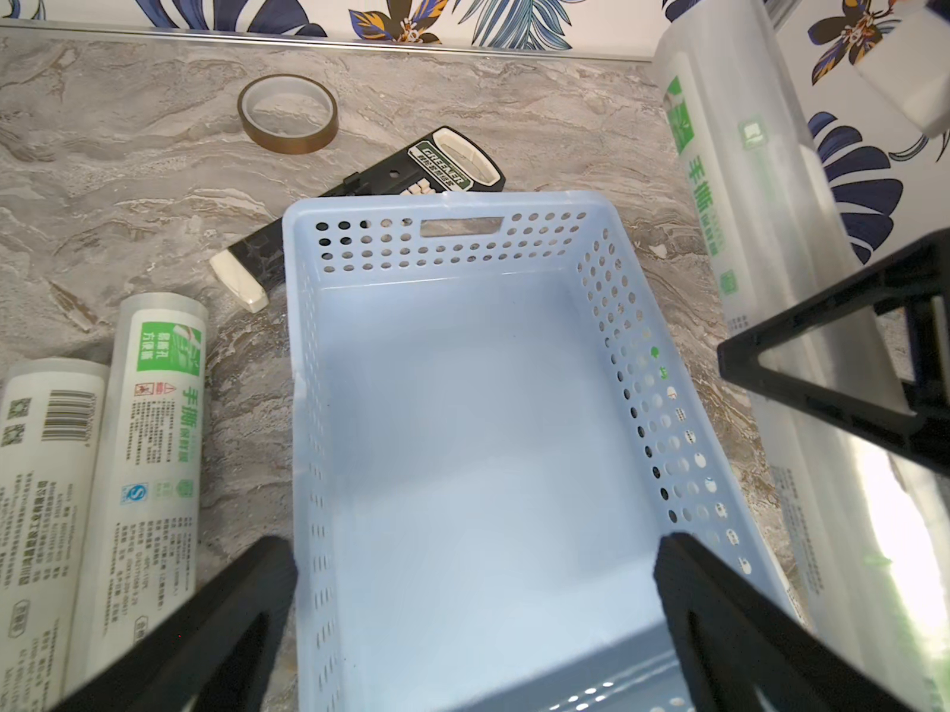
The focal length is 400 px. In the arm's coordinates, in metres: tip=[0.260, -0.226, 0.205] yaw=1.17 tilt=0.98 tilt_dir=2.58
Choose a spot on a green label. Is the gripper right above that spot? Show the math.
Green label: pixel (170, 342)
Where the gripper would land: (410, 566)
Offset right in the picture ≈ -0.158 m
Offset up in the picture ≈ 0.113 m
Picture right, in the arm's axes = (cos(yaw), sin(yaw)) = (cos(1.17), sin(1.17)) = (0.390, 0.921)
Picture up, in the arm's axes = (-sin(yaw), cos(yaw)) = (-0.921, 0.390)
Move = offset right × picture right + offset up × picture up = -0.158 × (0.390, 0.921) + 0.113 × (-0.921, 0.390) = (-0.166, -0.101) m
Goal = tip + move = (0.260, -0.226) + (-0.166, -0.101) = (0.094, -0.327) m
Length of the move = √((-0.166)² + (-0.101)²) = 0.194 m
Lined up (within 0.02 m)? 0.194 ≥ 0.02, so no
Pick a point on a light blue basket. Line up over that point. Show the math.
Light blue basket: pixel (506, 446)
Where the gripper would land: (410, 566)
Offset right in the picture ≈ 0.068 m
Offset up in the picture ≈ 0.075 m
Picture right, in the arm's axes = (cos(yaw), sin(yaw)) = (cos(1.17), sin(1.17)) = (0.390, 0.921)
Picture up, in the arm's axes = (-sin(yaw), cos(yaw)) = (-0.921, 0.390)
Move = offset right × picture right + offset up × picture up = 0.068 × (0.390, 0.921) + 0.075 × (-0.921, 0.390) = (-0.043, 0.092) m
Goal = tip + move = (0.260, -0.226) + (-0.043, 0.092) = (0.217, -0.134) m
Length of the move = √((-0.043)² + 0.092²) = 0.102 m
Lined up before the move (within 0.02 m)? 0.102 ≥ 0.02, so no
